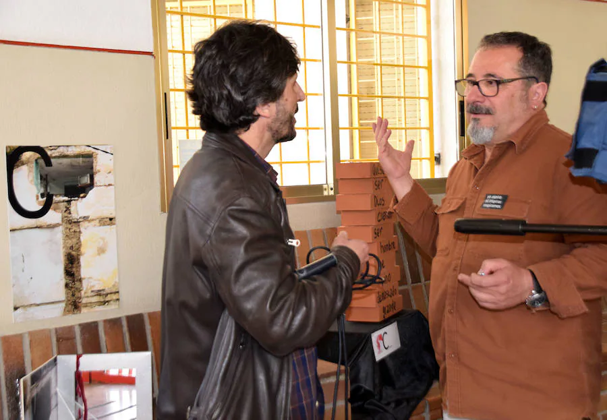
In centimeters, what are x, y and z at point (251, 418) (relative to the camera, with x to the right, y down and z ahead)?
(-12, 48, 134)

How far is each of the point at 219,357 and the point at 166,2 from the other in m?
2.43

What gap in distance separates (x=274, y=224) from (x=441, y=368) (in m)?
1.08

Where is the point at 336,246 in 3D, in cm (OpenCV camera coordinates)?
(8, 9, 148)

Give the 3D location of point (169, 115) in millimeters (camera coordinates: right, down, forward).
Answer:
(-661, -466, 2846)

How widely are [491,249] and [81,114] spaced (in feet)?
6.00

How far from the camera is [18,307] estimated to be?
2.43 meters

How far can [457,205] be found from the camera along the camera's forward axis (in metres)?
2.06

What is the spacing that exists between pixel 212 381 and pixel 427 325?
2.06 meters

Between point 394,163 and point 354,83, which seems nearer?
point 394,163

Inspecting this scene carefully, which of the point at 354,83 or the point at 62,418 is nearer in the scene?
the point at 62,418

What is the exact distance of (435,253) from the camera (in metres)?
2.32

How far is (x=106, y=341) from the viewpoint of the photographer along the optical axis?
8.37 feet

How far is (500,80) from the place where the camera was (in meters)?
2.03

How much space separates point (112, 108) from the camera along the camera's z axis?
8.70ft

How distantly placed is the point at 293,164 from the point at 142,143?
3.85 feet

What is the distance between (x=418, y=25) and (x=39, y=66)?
2.73m

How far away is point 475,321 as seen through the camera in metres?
1.90

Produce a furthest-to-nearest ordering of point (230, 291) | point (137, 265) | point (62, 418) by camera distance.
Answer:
point (137, 265)
point (62, 418)
point (230, 291)

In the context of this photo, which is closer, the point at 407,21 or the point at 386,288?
the point at 386,288

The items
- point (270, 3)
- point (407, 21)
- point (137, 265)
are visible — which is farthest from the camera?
point (407, 21)

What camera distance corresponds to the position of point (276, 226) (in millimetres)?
1320

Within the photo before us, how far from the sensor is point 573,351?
1759 millimetres
